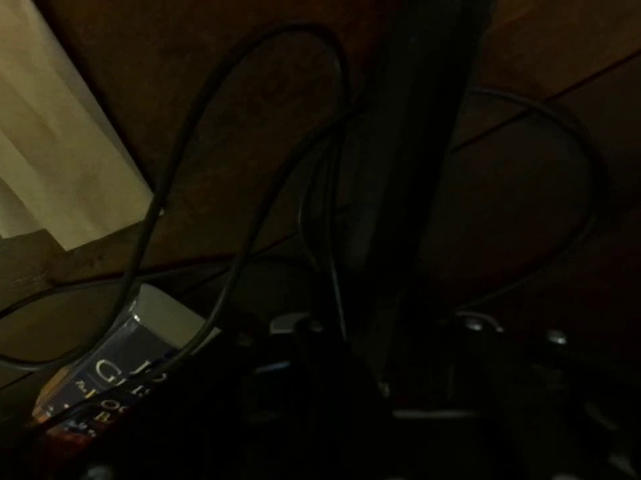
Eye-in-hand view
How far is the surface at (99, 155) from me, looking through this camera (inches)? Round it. About 11 in from the camera.
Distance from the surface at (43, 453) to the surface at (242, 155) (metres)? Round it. Estimated: 0.44 m.
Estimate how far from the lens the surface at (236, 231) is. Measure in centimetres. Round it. It's 29 cm away.
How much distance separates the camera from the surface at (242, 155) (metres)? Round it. It's 0.26 m away.
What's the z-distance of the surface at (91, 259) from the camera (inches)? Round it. 13 in from the camera.
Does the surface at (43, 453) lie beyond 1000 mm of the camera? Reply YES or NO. NO
